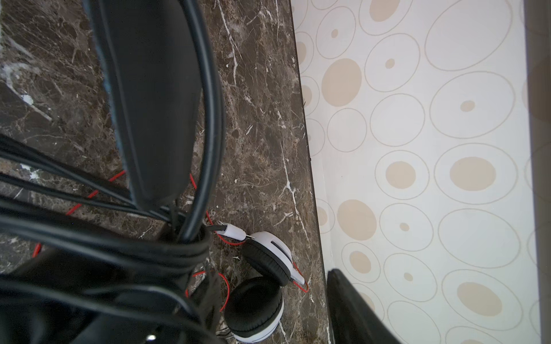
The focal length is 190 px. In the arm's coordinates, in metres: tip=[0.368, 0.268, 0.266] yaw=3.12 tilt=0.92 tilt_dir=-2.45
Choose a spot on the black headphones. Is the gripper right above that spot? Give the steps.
Black headphones: pixel (253, 311)
Spot straight below the gripper: (147, 219)
Error right in the picture ≈ 0.127 m
Error up in the picture ≈ -0.135 m
Picture right, in the arm's axes = (cos(yaw), sin(yaw)) = (cos(3.12), sin(3.12)) = (-1.000, 0.022)
Picture up, in the arm's axes = (-sin(yaw), cos(yaw)) = (-0.022, -1.000)
Move = error right · picture right + error up · picture up = 0.127 · (-1.000, 0.022) + (-0.135) · (-0.022, -1.000) = (-0.124, 0.138) m
Target = tip + move = (0.368, 0.268) + (-0.124, 0.138) = (0.244, 0.406) m
Length of the move = √((-0.124)² + 0.138²) = 0.186 m
Lined up (within 0.02 m)? 0.186 ≥ 0.02, so no
